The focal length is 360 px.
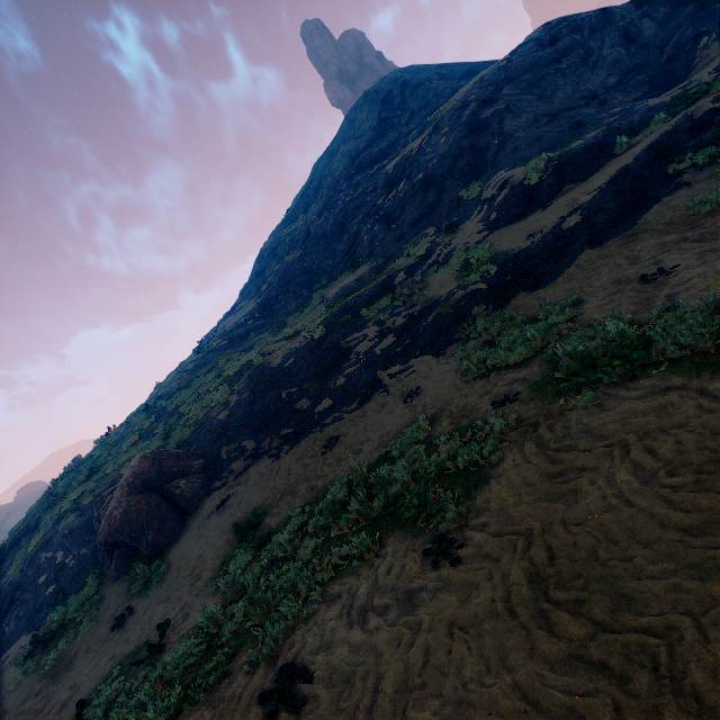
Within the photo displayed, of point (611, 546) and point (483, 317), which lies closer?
point (611, 546)

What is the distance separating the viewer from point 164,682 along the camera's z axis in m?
5.46

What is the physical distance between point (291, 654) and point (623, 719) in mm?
3277

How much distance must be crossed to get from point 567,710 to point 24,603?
1939 centimetres

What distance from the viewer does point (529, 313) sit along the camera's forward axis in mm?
9273

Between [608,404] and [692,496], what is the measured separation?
5.93 ft

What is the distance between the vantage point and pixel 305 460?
34.1 ft

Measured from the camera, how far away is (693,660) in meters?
2.04

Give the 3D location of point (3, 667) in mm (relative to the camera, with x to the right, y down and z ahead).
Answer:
(-11552, 9982, 11680)

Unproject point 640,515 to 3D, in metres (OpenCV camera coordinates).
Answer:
(2.34, 1.30, 3.00)

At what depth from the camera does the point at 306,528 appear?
715cm

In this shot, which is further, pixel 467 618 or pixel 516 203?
pixel 516 203

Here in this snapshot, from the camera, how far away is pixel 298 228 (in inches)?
1328

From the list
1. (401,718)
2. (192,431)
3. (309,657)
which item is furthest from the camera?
(192,431)

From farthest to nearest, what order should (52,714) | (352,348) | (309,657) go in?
(352,348), (52,714), (309,657)

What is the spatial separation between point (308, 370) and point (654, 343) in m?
11.0

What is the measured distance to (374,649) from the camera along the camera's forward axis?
11.3 ft

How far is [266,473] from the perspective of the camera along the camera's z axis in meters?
11.2

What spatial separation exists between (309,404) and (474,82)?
22586 millimetres

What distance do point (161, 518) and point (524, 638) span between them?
470 inches

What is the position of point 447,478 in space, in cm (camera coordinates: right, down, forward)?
(131, 178, 539)

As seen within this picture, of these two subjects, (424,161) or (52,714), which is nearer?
(52,714)

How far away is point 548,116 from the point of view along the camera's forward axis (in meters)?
17.1
